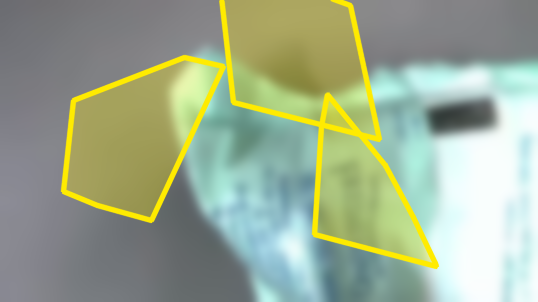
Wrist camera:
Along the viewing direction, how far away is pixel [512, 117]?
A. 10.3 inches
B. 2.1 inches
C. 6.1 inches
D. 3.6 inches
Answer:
D
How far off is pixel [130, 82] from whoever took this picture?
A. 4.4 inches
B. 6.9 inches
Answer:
A
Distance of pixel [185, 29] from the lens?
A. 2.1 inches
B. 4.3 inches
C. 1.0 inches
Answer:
B
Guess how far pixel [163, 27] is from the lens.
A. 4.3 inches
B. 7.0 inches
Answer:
A
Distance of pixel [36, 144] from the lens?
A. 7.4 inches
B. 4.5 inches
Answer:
B
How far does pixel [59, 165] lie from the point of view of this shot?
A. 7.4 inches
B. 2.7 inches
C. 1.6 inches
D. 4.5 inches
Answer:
D
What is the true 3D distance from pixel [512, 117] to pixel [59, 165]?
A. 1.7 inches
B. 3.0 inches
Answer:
B
